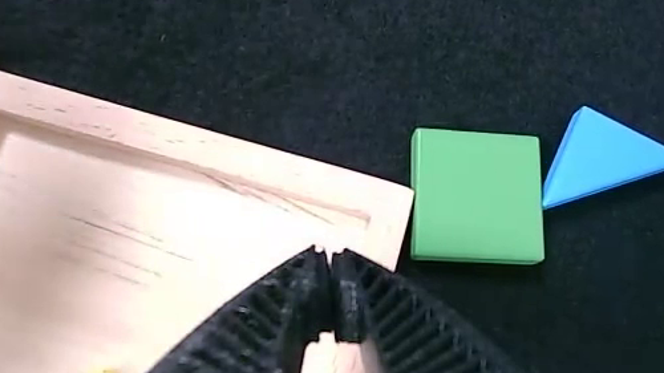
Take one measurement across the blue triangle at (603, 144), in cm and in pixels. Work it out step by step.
True size ≈ 2.3 cm
Edge pixels: (592, 109), (616, 186)
Apparent size = sqrt((616 - 592)^2 + (186 - 109)^2) = 81 px
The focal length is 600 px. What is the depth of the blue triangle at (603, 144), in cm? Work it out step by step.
Distance = focal length * true size / apparent size = 600 * 2.3 / 81 = 17.0 cm
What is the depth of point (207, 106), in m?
0.17
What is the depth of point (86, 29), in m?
0.17
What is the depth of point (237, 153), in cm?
16.0
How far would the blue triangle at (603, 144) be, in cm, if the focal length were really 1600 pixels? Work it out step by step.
Distance = focal length * true size / apparent size = 1600 * 2.3 / 81 = 45.4 cm
